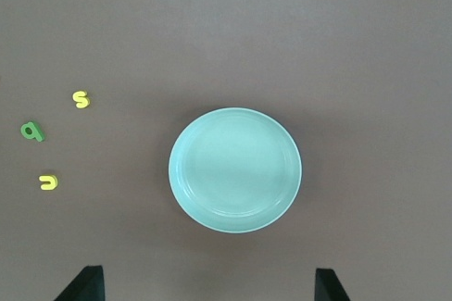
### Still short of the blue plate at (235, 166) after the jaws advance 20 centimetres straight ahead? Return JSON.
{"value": true}

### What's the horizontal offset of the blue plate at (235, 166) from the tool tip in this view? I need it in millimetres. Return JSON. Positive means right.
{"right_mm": 13}

